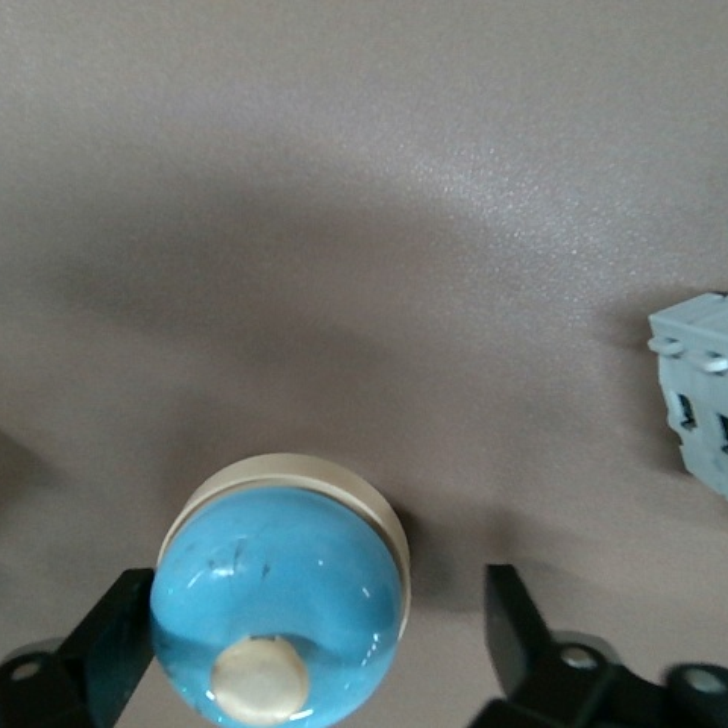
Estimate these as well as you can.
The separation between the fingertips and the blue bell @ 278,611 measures 4.8 cm.
